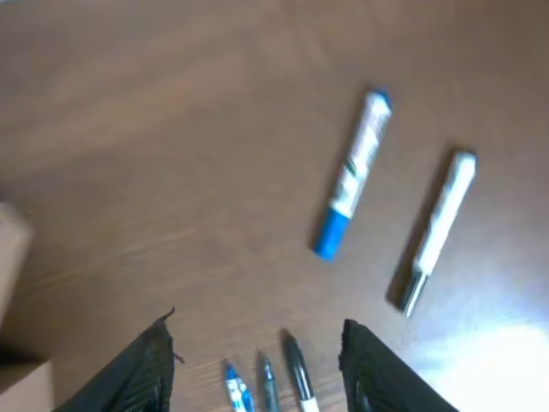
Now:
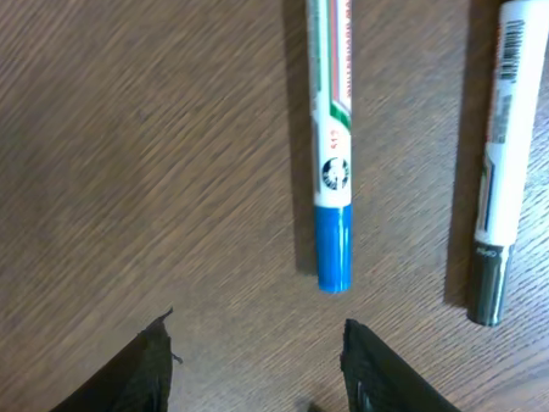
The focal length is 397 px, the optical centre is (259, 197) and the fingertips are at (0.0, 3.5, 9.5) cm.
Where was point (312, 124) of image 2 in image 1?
[342, 170]
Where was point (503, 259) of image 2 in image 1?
[422, 280]
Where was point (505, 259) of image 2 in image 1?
[423, 281]
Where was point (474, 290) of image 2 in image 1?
[402, 294]
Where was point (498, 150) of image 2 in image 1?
[435, 222]
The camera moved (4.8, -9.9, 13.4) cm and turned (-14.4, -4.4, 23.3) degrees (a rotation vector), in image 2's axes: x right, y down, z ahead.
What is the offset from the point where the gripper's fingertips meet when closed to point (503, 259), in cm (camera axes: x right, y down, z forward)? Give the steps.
Match in image 1: (422, 280)
Lens distortion: small
Corrected for the turn = (422, 280) rotated by (14.4, 4.4, -23.3) degrees = (458, 103)
Disparity in y = 103 - 259 = -156 px
Pixels from centre = 103 - 197 = -94 px
Depth = (focal length * move down - pixels from centre * move ahead) / disparity = (397 * (-9.9) - (-94) * 13.4) / (-156) = (-3930.3 - (-1259.6)) / (-156) = -2670.7 / (-156) = 17.1 cm
Right of the camera = (x - centre x) * depth / focal length = (503 - 259) * 17.1 / 397 = 10.5 cm
Down from the camera = (y - centre y) * depth / focal length = (259 - 197) * 17.1 / 397 = 2.7 cm
Offset = (right, down, depth) - fingertips = (10.5, 2.7, 17.1) - (0.0, 3.5, 9.5) = (10.5, -0.8, 7.6) cm
Between the fingers? no
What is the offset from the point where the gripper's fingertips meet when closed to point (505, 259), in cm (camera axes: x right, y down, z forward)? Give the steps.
Match in image 1: (423, 281)
Lens distortion: small
Corrected for the turn = (423, 281) rotated by (14.4, 4.4, -23.3) degrees = (460, 104)
Disparity in y = 104 - 259 = -155 px
Pixels from centre = 104 - 197 = -93 px
Depth = (focal length * move down - pixels from centre * move ahead) / disparity = (397 * (-9.9) - (-93) * 13.4) / (-155) = (-3930.3 - (-1246.2)) / (-155) = -2684.1 / (-155) = 17.3 cm
Right of the camera ~ 10.9 cm
Down from the camera ~ 2.7 cm
Offset = (right, down, depth) - fingertips = (10.9, 2.7, 17.3) - (0.0, 3.5, 9.5) = (10.9, -0.8, 7.8) cm
Between the fingers? no
